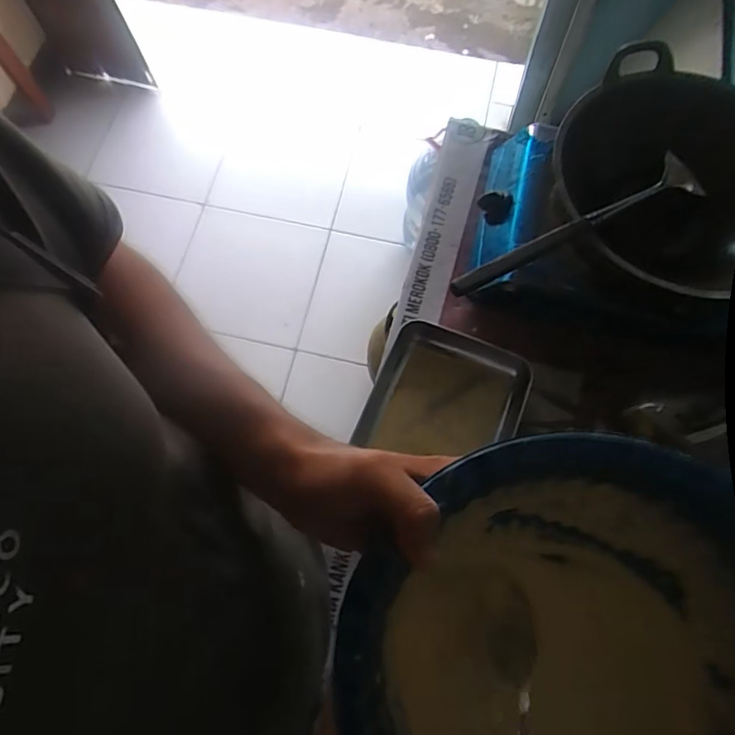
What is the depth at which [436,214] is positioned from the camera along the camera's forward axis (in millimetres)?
889

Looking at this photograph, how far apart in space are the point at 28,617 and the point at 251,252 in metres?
1.614

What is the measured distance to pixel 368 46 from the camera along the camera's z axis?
83.04 inches

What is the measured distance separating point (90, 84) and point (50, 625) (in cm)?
229.3

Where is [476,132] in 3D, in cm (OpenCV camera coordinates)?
(18.5, -40.0, 93.5)

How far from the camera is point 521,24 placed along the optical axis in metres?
2.074

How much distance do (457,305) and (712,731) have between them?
1.966 ft

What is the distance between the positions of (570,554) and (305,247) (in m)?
1.536

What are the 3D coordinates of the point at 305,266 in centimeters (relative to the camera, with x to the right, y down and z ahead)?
(-19.9, -32.3, 174.8)

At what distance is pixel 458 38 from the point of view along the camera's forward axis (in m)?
2.128

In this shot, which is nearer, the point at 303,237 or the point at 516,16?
the point at 303,237

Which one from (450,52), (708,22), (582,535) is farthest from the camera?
(450,52)

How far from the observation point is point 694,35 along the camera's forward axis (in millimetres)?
1150

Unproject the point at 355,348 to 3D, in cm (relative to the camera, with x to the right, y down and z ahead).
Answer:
(-3.6, -5.9, 167.0)

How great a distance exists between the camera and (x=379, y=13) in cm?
216.6

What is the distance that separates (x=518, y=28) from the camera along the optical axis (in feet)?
6.813

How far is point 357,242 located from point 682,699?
5.040 ft

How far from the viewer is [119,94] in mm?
2036

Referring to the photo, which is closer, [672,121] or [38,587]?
[38,587]

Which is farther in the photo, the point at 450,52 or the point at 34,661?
the point at 450,52

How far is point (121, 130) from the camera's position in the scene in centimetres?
190.4

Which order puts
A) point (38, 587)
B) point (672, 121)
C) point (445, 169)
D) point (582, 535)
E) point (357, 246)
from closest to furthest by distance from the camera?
1. point (38, 587)
2. point (582, 535)
3. point (672, 121)
4. point (445, 169)
5. point (357, 246)

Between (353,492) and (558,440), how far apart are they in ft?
0.337
